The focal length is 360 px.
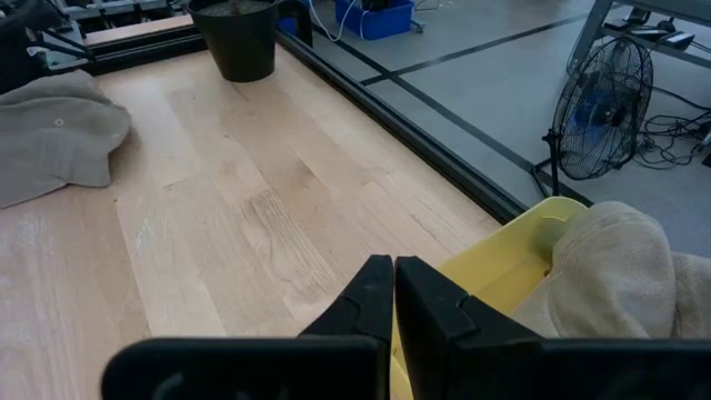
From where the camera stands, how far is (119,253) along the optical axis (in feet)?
1.024

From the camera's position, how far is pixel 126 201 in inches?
13.99

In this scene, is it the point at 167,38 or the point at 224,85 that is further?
the point at 167,38

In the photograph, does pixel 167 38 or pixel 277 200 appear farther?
pixel 167 38

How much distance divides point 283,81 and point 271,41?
2.18 inches

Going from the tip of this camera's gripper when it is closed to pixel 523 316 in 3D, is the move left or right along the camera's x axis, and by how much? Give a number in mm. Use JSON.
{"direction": "right", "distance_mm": 89}

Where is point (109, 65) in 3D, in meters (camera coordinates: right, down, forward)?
(-0.369, -0.202, 0.532)

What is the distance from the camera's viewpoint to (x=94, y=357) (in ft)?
0.824

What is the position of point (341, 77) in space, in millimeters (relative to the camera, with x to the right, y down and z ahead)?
(-21, -169, 493)

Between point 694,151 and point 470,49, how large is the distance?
136.4 centimetres

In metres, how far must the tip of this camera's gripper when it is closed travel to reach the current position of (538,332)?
0.139

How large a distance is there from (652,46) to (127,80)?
234.9 cm

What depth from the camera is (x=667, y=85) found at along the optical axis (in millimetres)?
2030

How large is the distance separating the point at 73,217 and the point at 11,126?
0.419ft

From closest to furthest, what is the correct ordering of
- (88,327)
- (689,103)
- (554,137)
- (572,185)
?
(88,327), (554,137), (572,185), (689,103)

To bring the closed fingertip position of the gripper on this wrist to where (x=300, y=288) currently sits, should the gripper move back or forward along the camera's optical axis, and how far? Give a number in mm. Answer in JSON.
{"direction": "forward", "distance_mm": 180}

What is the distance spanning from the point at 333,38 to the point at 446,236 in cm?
253.3

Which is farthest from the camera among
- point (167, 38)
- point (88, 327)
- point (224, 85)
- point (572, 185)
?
point (572, 185)

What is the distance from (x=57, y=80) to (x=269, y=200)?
0.299m

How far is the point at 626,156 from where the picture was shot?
61.44 inches

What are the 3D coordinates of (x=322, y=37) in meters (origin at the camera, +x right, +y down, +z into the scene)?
(-0.246, -1.168, 2.567)

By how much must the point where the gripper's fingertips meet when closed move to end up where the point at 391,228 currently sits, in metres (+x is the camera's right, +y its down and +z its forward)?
(0.021, 0.007, 0.223)

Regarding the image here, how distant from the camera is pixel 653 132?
1746 mm

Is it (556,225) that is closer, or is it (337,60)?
(556,225)

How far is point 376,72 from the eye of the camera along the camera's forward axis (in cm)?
220.5

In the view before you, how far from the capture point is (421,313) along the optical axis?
7.5cm

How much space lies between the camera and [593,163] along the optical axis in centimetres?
149.8
